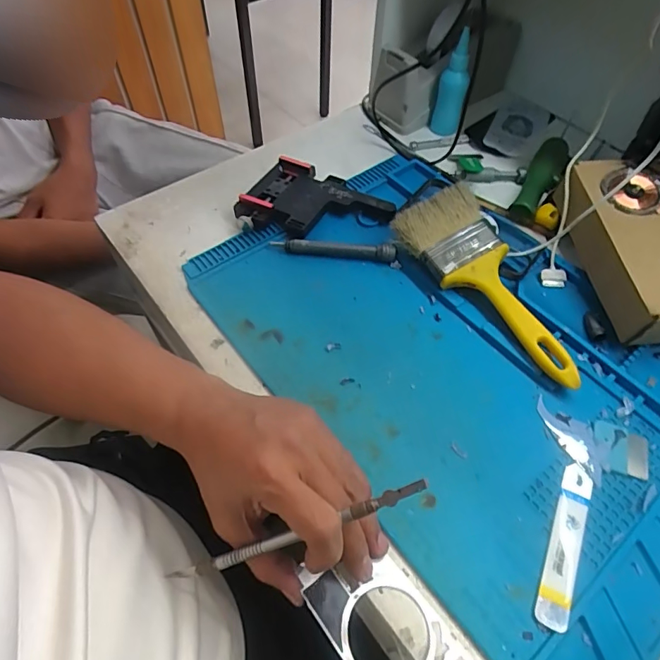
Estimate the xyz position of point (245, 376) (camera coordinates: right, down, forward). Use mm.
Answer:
(-74, 40, 396)

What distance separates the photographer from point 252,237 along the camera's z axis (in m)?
0.494

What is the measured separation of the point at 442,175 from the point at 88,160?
57.0cm

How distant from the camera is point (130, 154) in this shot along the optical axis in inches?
35.01

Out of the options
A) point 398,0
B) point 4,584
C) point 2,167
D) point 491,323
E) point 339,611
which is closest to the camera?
point 4,584

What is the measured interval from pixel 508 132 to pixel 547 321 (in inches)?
11.71

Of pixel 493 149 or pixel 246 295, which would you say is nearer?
pixel 246 295

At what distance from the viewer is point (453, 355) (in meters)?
0.411

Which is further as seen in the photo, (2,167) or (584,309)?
(2,167)

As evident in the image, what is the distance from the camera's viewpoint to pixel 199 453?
309 millimetres

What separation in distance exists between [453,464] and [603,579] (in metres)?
0.120

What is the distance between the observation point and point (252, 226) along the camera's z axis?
49.5 centimetres

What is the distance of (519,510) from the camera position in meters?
0.334

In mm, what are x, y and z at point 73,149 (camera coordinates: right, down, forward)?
(-397, -279, 702)

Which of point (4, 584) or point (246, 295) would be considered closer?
point (4, 584)

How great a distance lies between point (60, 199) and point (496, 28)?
2.195 feet

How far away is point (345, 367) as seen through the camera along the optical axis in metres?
0.397

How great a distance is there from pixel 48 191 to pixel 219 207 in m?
0.368

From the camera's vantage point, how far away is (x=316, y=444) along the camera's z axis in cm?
29.0

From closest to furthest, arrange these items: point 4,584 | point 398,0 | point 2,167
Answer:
point 4,584 → point 398,0 → point 2,167

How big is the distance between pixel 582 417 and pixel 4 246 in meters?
0.750

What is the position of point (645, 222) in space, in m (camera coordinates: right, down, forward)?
(0.287, -0.098, 0.412)

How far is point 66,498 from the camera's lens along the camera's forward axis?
295 millimetres
